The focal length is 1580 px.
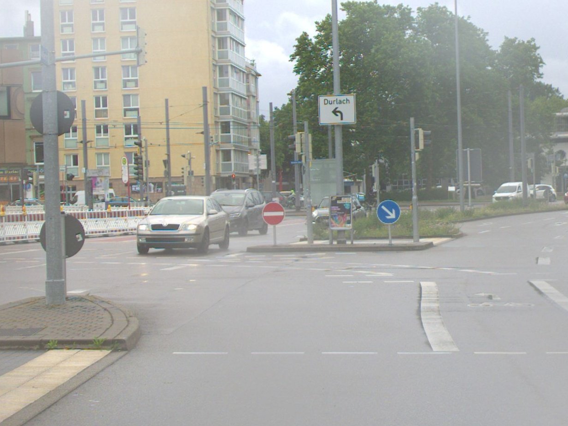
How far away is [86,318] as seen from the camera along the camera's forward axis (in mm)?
17883

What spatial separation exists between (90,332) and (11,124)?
4985cm

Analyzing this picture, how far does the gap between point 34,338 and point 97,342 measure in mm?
726

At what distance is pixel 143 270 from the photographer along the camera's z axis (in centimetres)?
3055

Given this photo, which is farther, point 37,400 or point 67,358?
point 67,358

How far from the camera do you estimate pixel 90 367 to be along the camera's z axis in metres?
13.8

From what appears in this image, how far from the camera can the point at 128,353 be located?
14968 millimetres

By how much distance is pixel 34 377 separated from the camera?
13.0 metres

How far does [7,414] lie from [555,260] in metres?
22.8

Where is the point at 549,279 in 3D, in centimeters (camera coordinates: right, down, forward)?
(445, 111, 2639)

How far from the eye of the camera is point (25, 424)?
34.2 ft

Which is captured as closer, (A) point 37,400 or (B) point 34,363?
(A) point 37,400

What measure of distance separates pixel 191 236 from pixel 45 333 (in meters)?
23.7

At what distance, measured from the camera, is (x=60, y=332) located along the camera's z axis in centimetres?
1602

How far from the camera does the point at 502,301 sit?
2140 cm

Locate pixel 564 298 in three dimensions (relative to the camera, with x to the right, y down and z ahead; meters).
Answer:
(3.94, 1.20, 22.09)

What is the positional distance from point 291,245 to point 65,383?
2692 cm

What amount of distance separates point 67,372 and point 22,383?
0.71 m

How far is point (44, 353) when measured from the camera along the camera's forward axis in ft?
49.3

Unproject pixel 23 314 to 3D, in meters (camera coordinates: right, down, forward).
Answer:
(-3.05, 1.18, 18.56)
